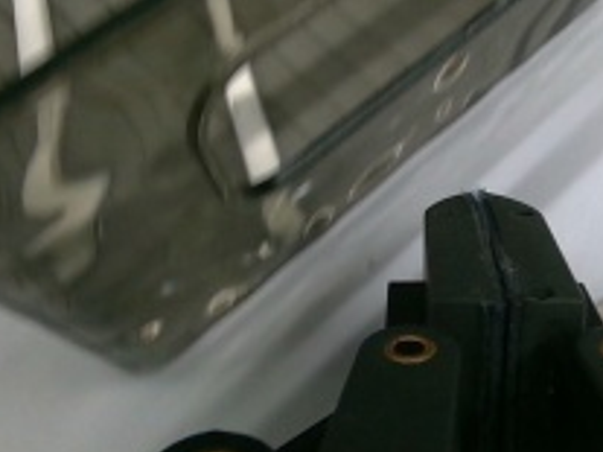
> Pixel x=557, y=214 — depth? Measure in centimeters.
13.4 cm
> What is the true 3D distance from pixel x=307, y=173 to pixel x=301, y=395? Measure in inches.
1.8 in
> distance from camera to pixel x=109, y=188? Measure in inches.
3.4 in
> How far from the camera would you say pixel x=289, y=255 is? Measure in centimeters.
13.8 cm
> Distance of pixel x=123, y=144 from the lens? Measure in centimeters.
8.2 cm
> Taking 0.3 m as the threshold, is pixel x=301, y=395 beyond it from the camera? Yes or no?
No
